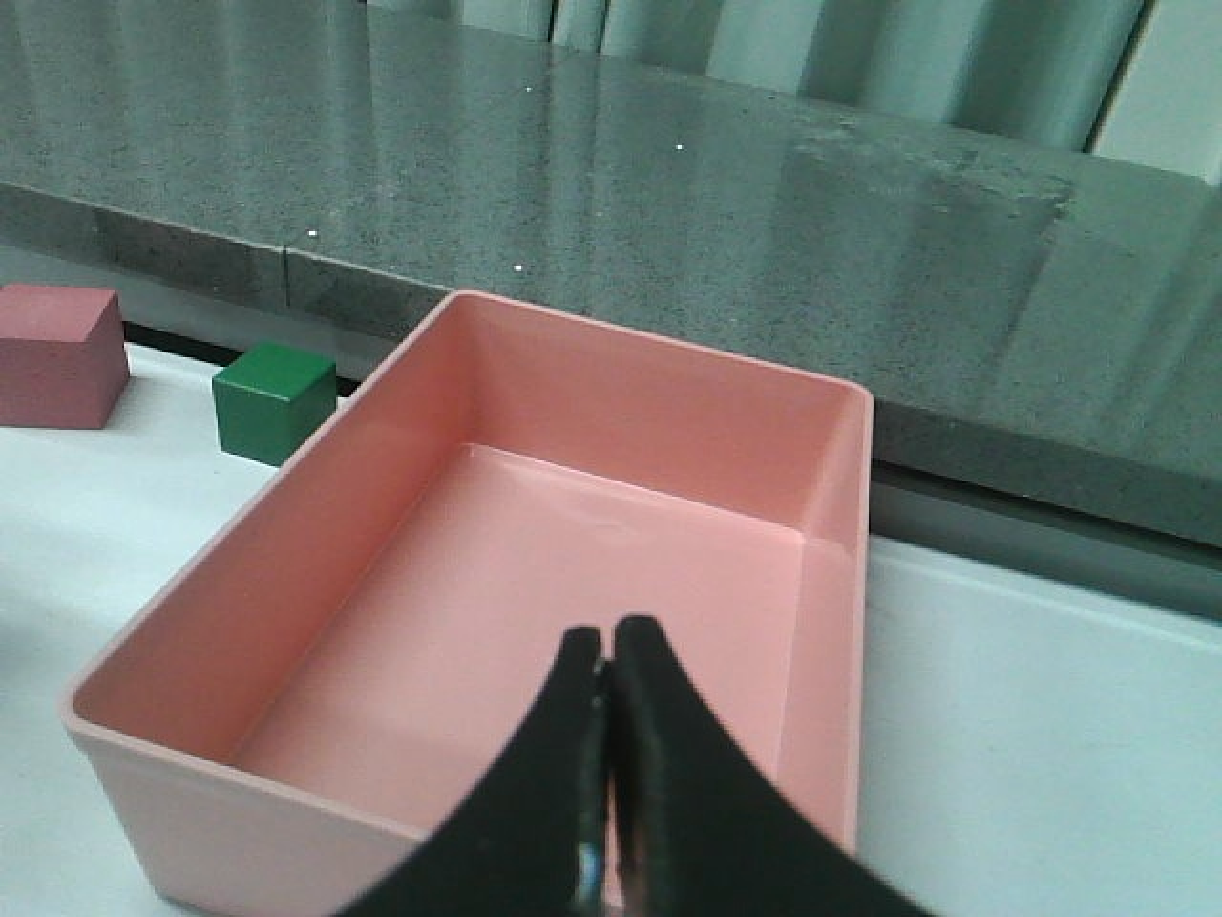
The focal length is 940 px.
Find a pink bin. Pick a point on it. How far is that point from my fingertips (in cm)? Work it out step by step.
Where the fingertips would meet: at (628, 694), depth ≈ 11.7 cm
Pink bin: at (537, 472), depth ≈ 56.5 cm
Ahead = object depth − fingertip depth = 56.5 − 11.7 = 44.8 cm
Right of the fingertips ≈ -4.3 cm
Down from the fingertips ≈ -1.0 cm
Distance = √(ahead² + right² + down²) = √(44.8² + (-4.3)² + (-1.0)²) = 45.0 cm
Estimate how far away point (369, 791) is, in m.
0.38
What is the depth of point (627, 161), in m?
0.78
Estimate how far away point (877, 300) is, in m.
0.62
